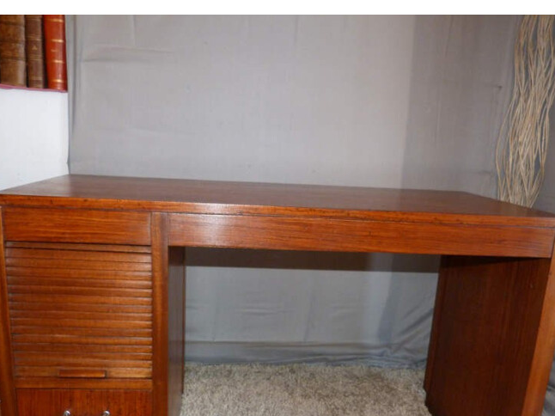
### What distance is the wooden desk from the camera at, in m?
1.67 meters

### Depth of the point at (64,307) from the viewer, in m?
1.65 meters

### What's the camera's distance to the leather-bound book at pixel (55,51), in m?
2.22 meters

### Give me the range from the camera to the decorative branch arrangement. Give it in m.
2.34 meters

